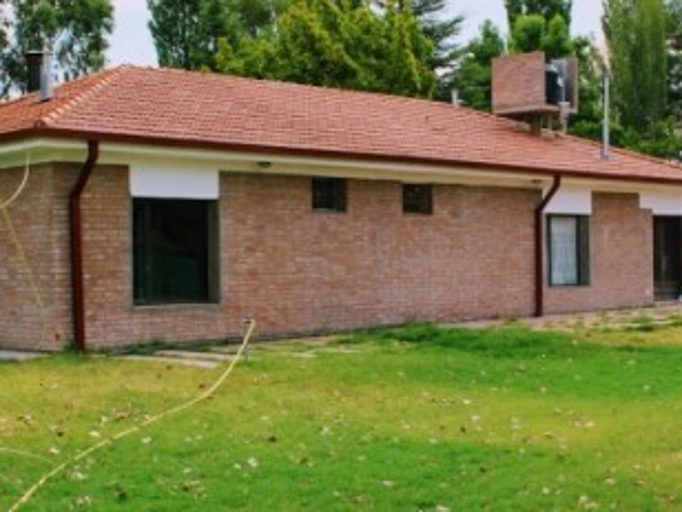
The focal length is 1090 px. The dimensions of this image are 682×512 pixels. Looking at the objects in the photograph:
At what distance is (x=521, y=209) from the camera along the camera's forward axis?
18.5 meters

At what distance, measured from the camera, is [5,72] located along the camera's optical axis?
3550cm

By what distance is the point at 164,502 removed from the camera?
18.6 feet

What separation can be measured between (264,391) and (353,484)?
3826 millimetres

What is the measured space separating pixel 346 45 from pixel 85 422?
2480 centimetres

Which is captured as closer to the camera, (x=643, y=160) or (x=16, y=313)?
(x=16, y=313)

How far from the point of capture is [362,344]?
46.0 feet

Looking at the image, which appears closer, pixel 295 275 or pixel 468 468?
pixel 468 468

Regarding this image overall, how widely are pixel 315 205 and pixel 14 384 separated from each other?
642cm

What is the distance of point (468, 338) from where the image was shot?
14.1 meters

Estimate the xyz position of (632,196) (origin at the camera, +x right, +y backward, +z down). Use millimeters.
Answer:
(5627, -20889, -1155)

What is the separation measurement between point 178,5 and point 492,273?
2209 centimetres

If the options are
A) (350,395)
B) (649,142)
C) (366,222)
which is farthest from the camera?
(649,142)

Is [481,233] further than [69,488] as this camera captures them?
Yes

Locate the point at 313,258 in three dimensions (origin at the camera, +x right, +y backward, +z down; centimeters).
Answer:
(-39, -1550, 3)

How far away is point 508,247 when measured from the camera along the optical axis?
1828 centimetres

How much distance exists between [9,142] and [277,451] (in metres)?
6.94

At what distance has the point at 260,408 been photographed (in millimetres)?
8810

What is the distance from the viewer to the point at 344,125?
17351 mm

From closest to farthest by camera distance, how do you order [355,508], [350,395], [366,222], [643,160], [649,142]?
1. [355,508]
2. [350,395]
3. [366,222]
4. [643,160]
5. [649,142]

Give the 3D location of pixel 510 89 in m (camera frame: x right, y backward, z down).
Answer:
(3.41, -21.81, -3.34)

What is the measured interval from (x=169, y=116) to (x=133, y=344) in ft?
10.4

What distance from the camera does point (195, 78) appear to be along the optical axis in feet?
57.2
